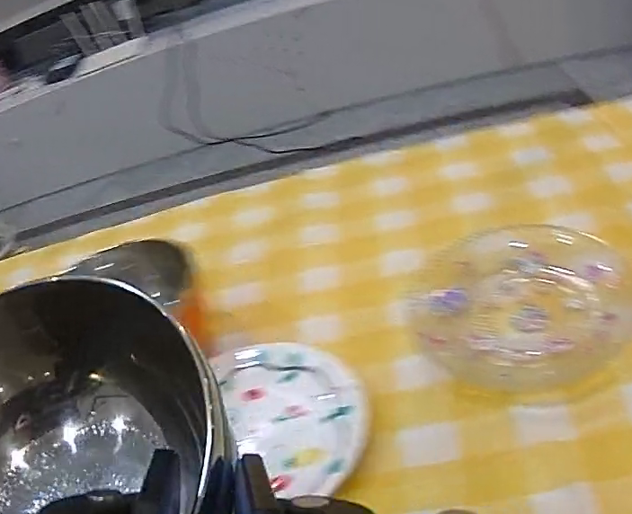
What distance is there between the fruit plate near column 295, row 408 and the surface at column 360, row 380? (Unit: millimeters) 45 mm
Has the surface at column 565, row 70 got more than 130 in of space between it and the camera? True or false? false
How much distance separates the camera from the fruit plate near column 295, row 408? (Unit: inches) 15.4 in
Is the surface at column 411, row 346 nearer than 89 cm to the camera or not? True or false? true
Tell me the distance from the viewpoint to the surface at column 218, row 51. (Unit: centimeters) 170.2 cm
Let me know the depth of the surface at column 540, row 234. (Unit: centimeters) 47.1 cm
